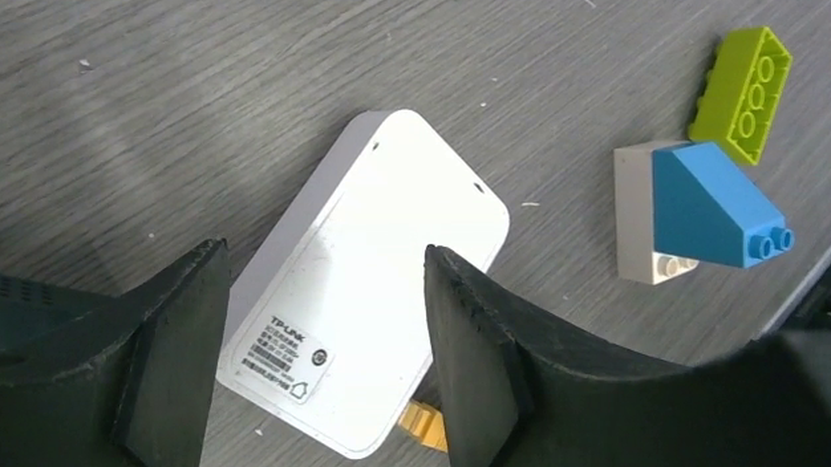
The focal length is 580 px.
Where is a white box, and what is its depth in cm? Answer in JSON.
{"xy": [328, 350], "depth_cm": 17.9}
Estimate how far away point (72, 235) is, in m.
0.161
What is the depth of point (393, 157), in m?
0.184
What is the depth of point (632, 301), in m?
0.288
